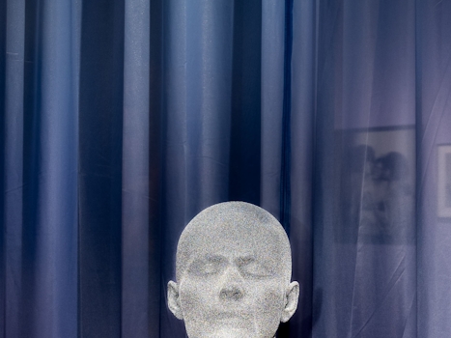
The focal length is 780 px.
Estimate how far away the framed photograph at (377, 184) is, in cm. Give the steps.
Edge pixels: (377, 127), (379, 244)
Physical size ≈ 28.1 cm
Size in pixels = √((379 − 377)² + (244 − 127)²) = 117 px
Depth = focal length × physical size ÷ size in pixels = 780 × 28.1 ÷ 117 = 187.3 cm
